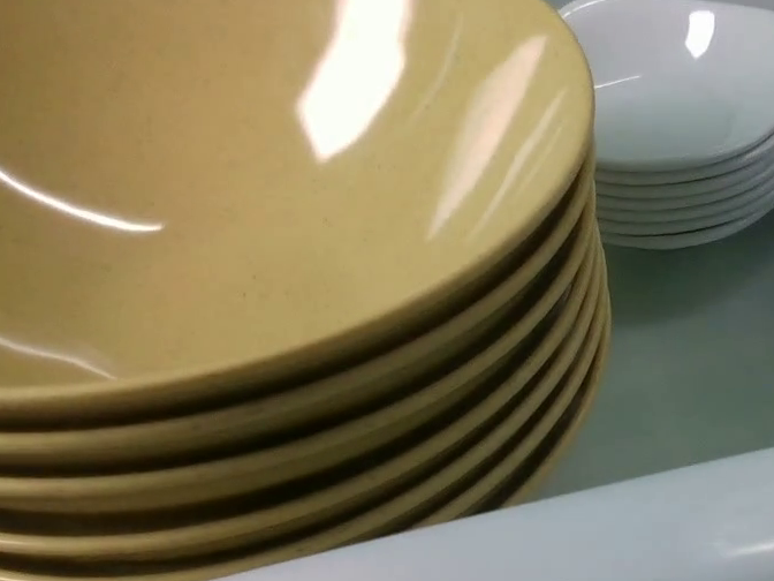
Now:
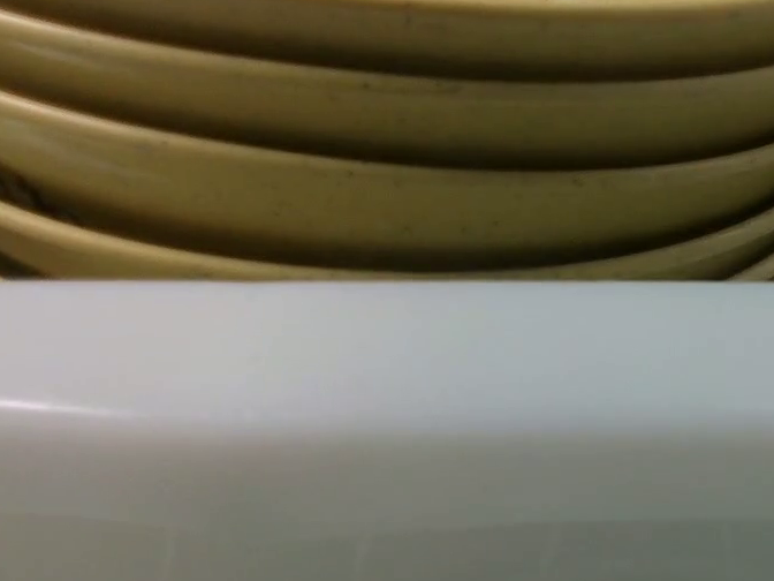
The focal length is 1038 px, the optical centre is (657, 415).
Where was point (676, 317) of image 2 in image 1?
[447, 558]
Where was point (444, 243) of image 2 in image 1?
[283, 485]
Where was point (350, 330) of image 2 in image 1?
out of view
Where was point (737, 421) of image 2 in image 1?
out of view
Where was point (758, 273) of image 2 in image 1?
[530, 402]
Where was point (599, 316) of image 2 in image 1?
[395, 570]
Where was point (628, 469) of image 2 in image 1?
out of view
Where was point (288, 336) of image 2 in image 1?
out of view
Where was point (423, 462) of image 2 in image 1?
out of view
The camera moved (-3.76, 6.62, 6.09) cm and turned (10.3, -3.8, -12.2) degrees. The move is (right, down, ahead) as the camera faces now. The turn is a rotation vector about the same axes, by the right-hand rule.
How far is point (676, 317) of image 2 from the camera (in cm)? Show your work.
Same point in image 1: (447, 558)
Lens distortion: small
Corrected for the turn = (447, 558) rotated by (-10.3, 3.8, 12.2) degrees = (465, 708)
Shift in y = 708 - 317 = 391 px
Pixels from centre = 708 - 415 = 293 px
Depth = (focal length · move down - pixels from centre · move ahead) / shift = (1038 · 6.62 - 293 · 6.09) / 391 = (6871.56 - 1784.37) / 391 = 5087.19 / 391 = 13.0 cm
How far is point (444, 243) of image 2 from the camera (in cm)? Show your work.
Same point in image 1: (283, 485)
Lens distortion: small
Corrected for the turn = (283, 485) rotated by (-10.3, 3.8, 12.2) degrees = (326, 597)
Shift in y = 597 - 243 = 354 px
Pixels from centre = 597 - 415 = 182 px
Depth = (focal length · move down - pixels from centre · move ahead) / shift = (1038 · 6.62 - 182 · 6.09) / 354 = (6871.56 - 1108.38) / 354 = 5763.18 / 354 = 16.3 cm
